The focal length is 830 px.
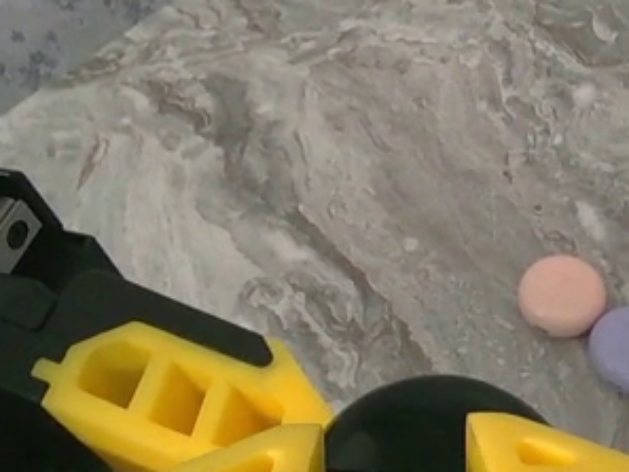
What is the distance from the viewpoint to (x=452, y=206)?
54.0 centimetres

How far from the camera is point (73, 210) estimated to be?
61.9cm

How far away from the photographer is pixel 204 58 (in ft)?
2.264

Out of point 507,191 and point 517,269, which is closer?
point 517,269

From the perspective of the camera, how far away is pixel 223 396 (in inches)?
5.80

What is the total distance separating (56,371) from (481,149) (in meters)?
0.454

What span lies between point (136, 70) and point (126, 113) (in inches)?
2.00

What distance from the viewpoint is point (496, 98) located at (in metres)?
0.587

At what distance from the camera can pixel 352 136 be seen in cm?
59.8

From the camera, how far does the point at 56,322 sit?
151mm

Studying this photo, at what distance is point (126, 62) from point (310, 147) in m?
0.208

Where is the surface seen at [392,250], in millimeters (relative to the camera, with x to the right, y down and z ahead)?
(51, 9, 531)

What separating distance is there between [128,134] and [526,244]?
323 mm

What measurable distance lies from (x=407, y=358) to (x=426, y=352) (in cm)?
1.2

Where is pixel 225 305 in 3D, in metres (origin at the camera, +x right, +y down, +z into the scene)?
(-0.055, 0.043, 0.538)

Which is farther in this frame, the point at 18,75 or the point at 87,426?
the point at 18,75

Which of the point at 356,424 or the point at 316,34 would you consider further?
the point at 316,34

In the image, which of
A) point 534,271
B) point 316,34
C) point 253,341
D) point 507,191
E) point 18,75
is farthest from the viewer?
point 18,75

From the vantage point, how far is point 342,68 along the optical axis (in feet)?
2.109

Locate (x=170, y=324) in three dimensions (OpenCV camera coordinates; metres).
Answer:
(-0.025, 0.015, 0.153)

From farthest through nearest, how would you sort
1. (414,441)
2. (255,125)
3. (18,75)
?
1. (18,75)
2. (255,125)
3. (414,441)

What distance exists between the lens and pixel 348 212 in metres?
0.558

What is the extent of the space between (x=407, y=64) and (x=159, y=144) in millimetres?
199
